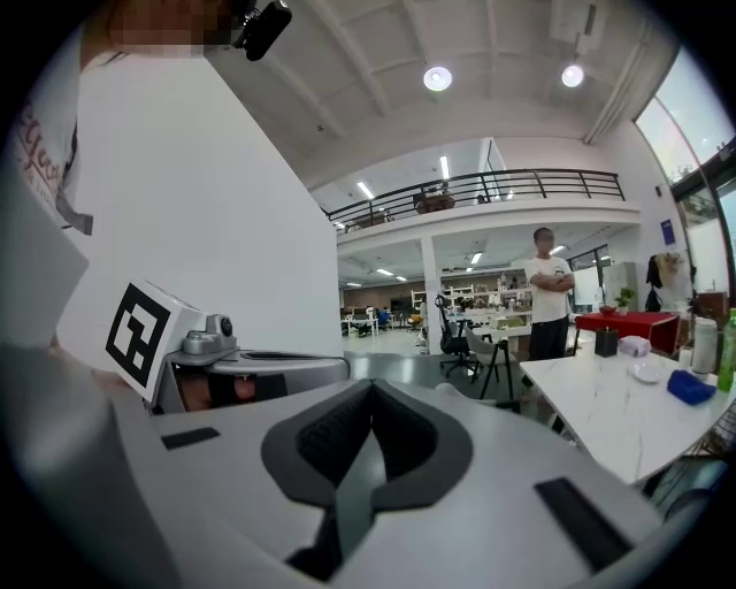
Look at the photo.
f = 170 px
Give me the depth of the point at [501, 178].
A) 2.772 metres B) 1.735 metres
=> A)
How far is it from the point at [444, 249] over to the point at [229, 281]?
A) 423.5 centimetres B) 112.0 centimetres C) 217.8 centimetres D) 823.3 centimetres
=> A)
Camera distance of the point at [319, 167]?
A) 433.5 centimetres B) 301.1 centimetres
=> A)
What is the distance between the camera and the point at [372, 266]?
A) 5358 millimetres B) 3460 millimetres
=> A)
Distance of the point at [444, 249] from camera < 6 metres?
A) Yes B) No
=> A)
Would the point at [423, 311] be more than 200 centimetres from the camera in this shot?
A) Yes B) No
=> A)
